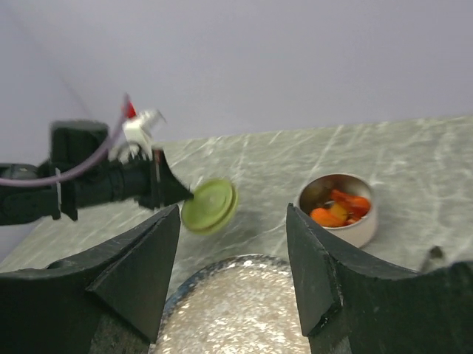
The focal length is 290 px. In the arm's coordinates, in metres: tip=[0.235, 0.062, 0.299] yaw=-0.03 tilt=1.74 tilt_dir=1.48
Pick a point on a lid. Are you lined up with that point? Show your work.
Lid: pixel (211, 209)
Spot straight below the gripper: below the image
Error right in the image ~ -0.135 m
Error up in the image ~ 0.241 m
Image right, in the arm's axes = (cos(yaw), sin(yaw)) = (cos(-0.03), sin(-0.03)) = (1.000, -0.030)
Image up, in the arm's axes = (-sin(yaw), cos(yaw)) = (0.030, 1.000)
Move = error right * image right + error up * image up = -0.135 * (1.000, -0.030) + 0.241 * (0.030, 1.000) = (-0.128, 0.245) m
Target = tip + move = (0.235, 0.062) + (-0.128, 0.245) = (0.107, 0.307) m
Length of the move = sqrt((-0.128)**2 + 0.245**2) = 0.276 m
Lined up (within 0.02 m)? 0.276 >= 0.02, so no
